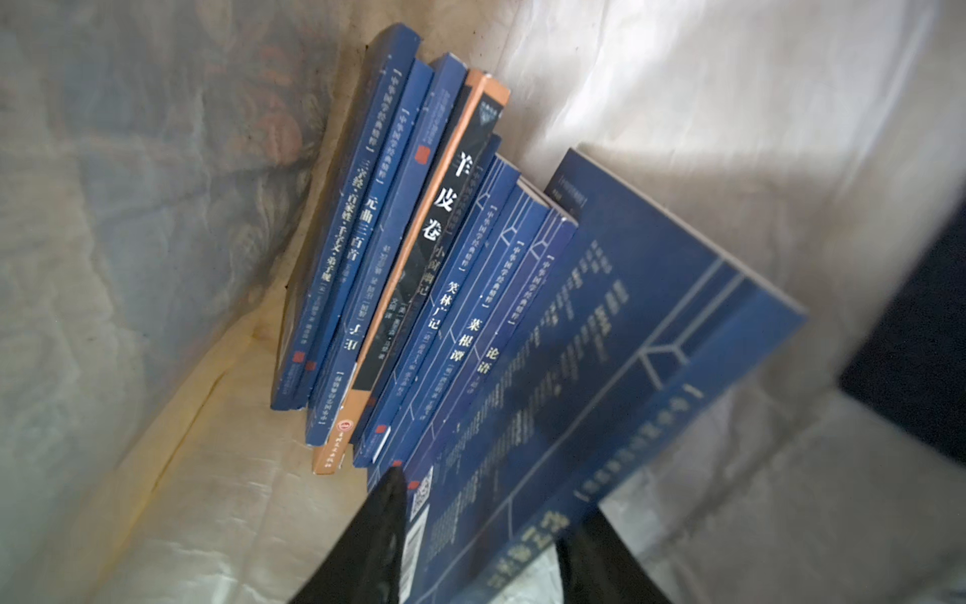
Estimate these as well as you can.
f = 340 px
**You're looking through the wrist camera. How would you move to aim straight at the orange-edged book at x=484, y=95 (cm)?**
0.1 centimetres to the right and 9.3 centimetres up.

**Which way, up or down in the wrist camera picture, should the jaws move so they point straight at the slim blue book at x=390, y=55?**
Move up in the image.

**Tell me the distance from the viewpoint to the slim blue book at x=390, y=55. In cm, please.**
Somewhere near 12.4 centimetres.

